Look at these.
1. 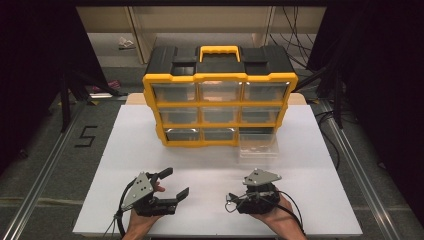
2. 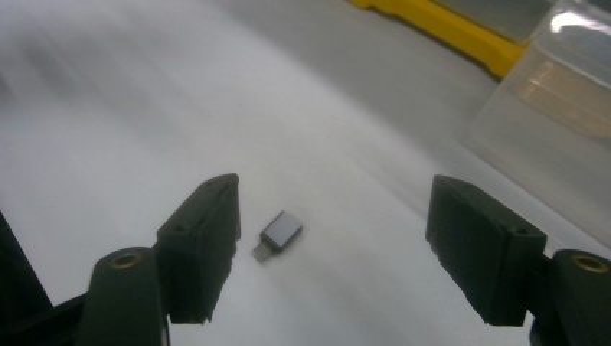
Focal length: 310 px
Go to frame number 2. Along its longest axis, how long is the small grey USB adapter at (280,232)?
Based on the photo, the length of the small grey USB adapter at (280,232) is estimated at 2.9 cm.
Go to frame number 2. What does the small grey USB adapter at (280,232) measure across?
The span of the small grey USB adapter at (280,232) from edge to edge is 1.4 cm.
